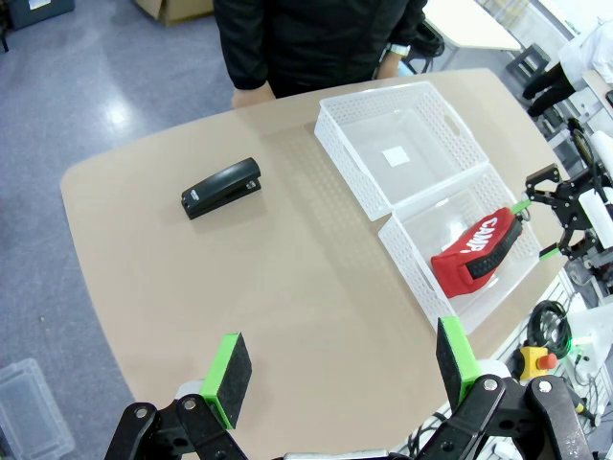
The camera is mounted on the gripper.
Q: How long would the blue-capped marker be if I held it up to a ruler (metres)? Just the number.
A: Not in this picture
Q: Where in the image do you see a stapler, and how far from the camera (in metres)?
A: <221, 188>, 0.461 m
